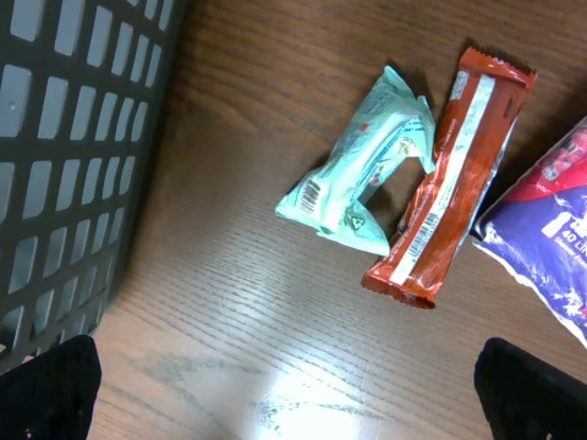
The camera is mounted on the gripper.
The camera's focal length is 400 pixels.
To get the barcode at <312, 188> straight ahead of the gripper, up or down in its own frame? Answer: down
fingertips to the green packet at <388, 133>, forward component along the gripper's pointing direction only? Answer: approx. 16.7 cm
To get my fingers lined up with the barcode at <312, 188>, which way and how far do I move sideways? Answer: 1.8 cm right
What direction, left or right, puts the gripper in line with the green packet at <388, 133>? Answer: right
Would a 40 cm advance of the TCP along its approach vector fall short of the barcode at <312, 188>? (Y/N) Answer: N
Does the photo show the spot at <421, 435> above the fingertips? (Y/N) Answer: N
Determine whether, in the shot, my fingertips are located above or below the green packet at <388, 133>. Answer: below
